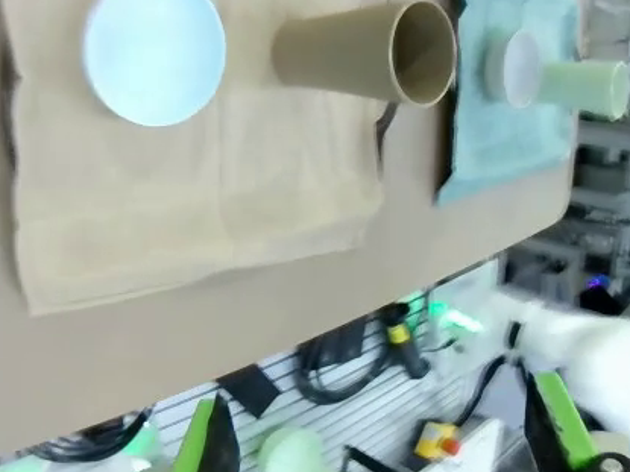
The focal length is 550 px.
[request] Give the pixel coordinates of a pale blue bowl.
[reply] (157, 47)
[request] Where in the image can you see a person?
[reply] I can't find the person in this picture.
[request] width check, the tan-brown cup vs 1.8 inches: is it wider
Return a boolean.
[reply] true
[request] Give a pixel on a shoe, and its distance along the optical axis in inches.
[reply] This photo doesn't show any shoe.
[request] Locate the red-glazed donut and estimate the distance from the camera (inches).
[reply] I don't see the red-glazed donut anywhere in the frame.
